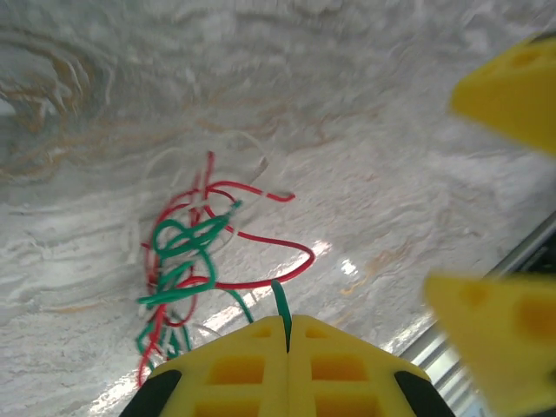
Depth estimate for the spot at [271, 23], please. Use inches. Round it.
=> About 9in.
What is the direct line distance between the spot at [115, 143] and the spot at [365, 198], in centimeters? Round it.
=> About 18cm.
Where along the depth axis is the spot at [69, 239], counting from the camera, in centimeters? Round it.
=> About 19cm.
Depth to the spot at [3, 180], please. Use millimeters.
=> About 172mm.
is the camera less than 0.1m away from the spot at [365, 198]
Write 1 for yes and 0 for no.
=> 0
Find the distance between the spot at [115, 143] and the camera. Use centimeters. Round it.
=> About 19cm.
